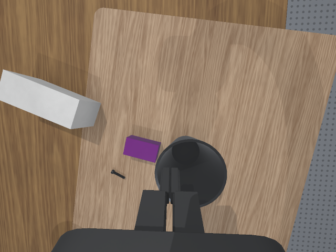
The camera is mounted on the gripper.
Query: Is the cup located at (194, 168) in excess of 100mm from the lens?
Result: Yes
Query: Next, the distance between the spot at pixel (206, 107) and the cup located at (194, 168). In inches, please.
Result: Roughly 4.3in.
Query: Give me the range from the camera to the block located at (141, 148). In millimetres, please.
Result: About 231mm.
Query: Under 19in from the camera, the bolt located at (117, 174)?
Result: Yes
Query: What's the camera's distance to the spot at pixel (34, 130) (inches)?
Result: Looks like 10.8in.
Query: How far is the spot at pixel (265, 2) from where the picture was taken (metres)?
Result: The camera is 0.224m from the spot at pixel (265, 2).
